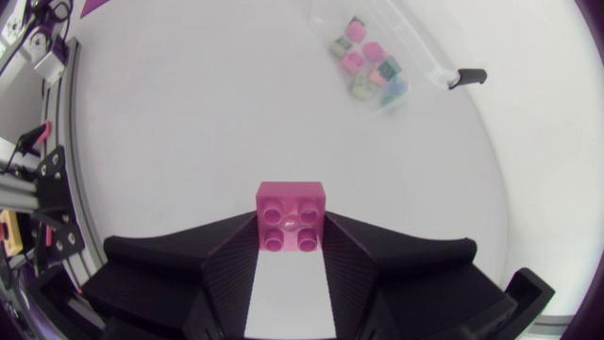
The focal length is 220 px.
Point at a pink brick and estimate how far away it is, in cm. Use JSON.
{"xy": [290, 201], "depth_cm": 9.5}
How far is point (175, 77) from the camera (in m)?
0.278
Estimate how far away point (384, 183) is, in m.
0.313
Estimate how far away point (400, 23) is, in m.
0.165
